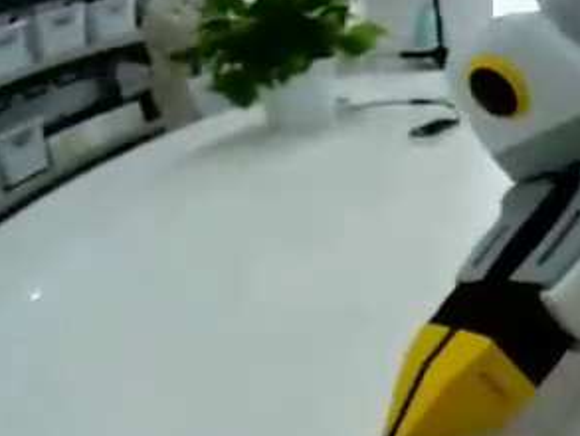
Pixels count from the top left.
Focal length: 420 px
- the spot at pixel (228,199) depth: 19.0 inches
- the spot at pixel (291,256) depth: 12.4 inches
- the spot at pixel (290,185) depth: 18.9 inches
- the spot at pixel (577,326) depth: 3.8 inches
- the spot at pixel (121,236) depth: 18.3 inches
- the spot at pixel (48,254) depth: 19.6 inches
